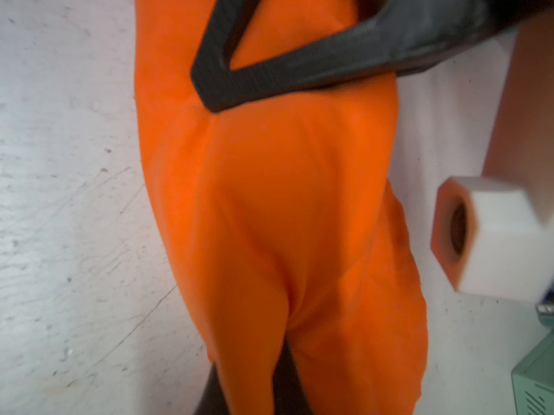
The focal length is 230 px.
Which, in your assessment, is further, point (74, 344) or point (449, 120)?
point (449, 120)

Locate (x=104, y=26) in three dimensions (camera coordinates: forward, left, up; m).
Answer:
(0.094, 0.074, 0.072)

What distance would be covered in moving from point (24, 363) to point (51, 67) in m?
0.10

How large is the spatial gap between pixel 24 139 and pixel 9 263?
4.2 cm

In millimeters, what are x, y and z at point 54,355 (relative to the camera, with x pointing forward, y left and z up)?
(81, 83, -52)

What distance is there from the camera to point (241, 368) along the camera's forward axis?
0.205 feet

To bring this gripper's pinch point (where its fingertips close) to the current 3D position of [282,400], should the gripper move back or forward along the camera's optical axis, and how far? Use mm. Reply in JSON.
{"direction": "back", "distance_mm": 33}

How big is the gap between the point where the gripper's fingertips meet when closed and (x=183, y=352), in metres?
0.04

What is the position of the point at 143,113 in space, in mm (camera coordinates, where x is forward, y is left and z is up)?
(89, 53, 35)

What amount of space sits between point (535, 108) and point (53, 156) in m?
0.16

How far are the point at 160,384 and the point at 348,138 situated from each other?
0.389 ft

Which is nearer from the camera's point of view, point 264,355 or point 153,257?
point 264,355

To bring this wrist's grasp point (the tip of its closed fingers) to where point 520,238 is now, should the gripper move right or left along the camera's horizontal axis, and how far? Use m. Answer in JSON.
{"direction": "right", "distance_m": 0.075}

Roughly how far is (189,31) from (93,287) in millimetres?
99

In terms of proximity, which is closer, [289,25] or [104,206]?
[289,25]

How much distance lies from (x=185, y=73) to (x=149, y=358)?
0.11 meters

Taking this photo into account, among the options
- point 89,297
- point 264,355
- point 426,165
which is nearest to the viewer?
point 264,355

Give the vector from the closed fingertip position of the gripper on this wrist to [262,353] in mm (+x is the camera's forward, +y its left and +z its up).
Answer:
(-29, -2, 12)

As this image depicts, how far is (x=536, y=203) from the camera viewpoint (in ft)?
0.24

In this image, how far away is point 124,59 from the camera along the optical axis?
0.10 metres

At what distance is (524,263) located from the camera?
74 millimetres

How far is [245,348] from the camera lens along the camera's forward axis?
0.212ft

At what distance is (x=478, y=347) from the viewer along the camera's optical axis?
23.3 centimetres

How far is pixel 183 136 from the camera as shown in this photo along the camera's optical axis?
0.262 feet

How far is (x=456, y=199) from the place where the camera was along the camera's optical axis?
0.290 ft

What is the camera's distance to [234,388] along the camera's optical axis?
2.40 inches

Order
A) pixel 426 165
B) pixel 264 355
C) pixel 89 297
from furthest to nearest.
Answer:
pixel 426 165 → pixel 89 297 → pixel 264 355
